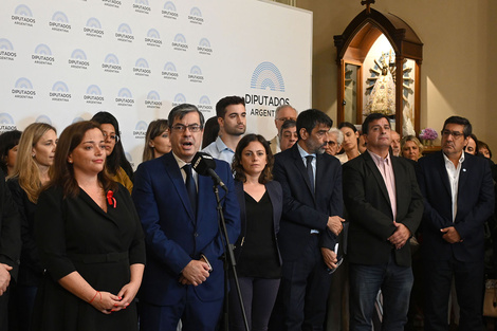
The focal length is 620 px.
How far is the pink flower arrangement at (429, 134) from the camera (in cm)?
832.8
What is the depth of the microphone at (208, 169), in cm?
289.3
